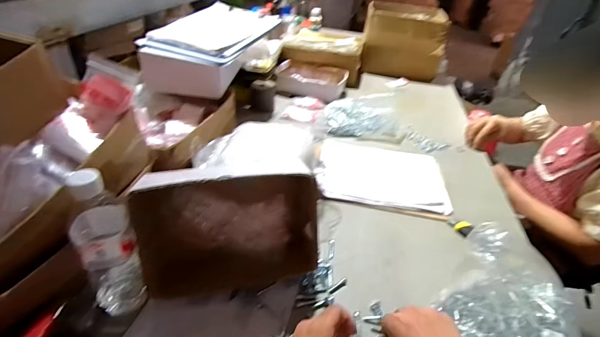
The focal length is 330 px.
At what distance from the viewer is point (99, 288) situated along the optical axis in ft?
1.514

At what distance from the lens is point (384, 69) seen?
1.489 m

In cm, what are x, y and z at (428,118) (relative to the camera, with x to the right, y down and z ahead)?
(49.5, -19.3, 125.6)

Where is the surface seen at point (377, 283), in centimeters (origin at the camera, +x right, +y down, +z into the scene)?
(13.1, 19.5, 55.3)

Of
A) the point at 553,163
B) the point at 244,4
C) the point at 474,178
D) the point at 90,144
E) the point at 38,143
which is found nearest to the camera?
the point at 38,143

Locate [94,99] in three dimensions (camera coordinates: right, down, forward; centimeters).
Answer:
(-30.8, -10.4, 48.7)

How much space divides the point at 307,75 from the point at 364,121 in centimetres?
43.8

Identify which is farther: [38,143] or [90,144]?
[90,144]

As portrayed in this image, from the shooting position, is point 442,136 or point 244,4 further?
point 244,4

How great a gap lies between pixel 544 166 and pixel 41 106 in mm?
1183

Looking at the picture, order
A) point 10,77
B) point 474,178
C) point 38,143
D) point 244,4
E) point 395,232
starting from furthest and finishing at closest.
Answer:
point 244,4 → point 474,178 → point 395,232 → point 38,143 → point 10,77

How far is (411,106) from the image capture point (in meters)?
1.287

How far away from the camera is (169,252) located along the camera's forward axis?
0.486 metres

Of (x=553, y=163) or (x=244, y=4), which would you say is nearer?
(x=553, y=163)

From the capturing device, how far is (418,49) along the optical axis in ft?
4.639

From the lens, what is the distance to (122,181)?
1.642 feet

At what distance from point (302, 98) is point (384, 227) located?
64.7 centimetres

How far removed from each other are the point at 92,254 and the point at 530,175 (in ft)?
3.675

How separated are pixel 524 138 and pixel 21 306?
1.351 metres

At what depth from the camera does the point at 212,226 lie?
54.1 centimetres

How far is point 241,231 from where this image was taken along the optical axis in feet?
1.827

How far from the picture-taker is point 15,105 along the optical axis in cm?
37.8

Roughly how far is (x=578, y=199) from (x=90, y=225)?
1.050 m
